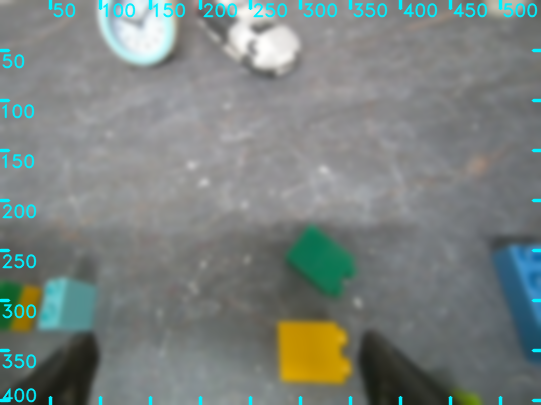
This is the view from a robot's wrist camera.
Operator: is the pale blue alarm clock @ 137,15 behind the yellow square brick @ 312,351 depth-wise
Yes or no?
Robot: yes
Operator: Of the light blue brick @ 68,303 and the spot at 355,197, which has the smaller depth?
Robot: The light blue brick @ 68,303, I think.
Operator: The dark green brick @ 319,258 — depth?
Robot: About 8.2 inches.
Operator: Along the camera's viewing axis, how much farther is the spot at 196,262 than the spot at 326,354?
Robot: 1.6 inches.
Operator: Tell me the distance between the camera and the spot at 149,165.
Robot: Around 10.4 inches.
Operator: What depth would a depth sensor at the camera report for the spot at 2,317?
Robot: Estimated at 7.2 inches.
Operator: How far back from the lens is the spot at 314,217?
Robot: About 9.3 inches.
